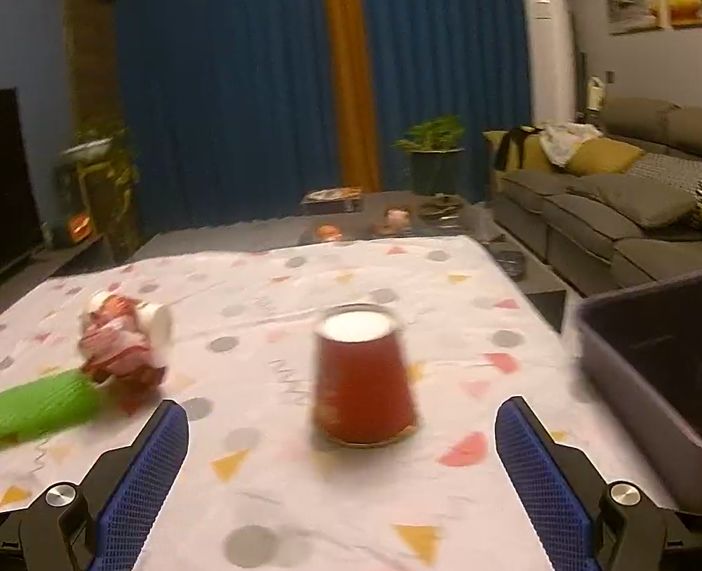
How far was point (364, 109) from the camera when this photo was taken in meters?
3.093

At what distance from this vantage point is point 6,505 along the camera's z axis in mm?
215

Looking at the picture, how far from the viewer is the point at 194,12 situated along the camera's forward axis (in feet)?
8.872

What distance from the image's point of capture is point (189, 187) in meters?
3.221

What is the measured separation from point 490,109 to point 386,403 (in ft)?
11.055

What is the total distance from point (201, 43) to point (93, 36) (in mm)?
861

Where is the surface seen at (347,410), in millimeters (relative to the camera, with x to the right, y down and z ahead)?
(-2, 81, 276)

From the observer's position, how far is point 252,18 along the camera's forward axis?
276.6cm

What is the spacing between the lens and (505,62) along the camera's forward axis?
9.720 feet

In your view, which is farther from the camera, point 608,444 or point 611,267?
point 611,267

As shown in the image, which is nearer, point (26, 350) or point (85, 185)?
point (26, 350)

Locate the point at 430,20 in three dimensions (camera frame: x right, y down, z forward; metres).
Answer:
(0.615, -2.019, 2.838)

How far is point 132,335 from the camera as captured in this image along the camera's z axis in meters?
0.326

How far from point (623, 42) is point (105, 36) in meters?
3.810

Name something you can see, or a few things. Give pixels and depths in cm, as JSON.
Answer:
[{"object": "grey sofa", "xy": [664, 260], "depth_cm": 115.3}]

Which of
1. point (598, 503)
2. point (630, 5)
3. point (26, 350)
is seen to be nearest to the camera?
point (598, 503)

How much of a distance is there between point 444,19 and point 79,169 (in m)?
2.750

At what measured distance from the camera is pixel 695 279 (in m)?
0.343
